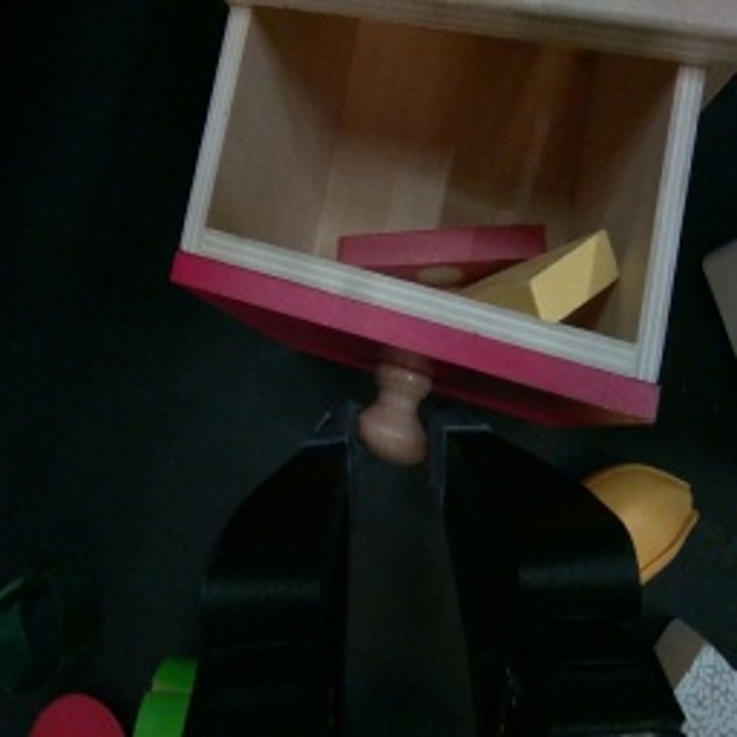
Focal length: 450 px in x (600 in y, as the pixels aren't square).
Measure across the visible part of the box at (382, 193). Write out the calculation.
True size ≈ 10.5 cm
Opposite edges: (198, 164), (676, 240)
Size in the image = √((676 - 198)² + (240 - 164)²) = 484 px
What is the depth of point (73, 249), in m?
0.21
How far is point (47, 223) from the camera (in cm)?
21.4
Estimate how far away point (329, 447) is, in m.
0.11
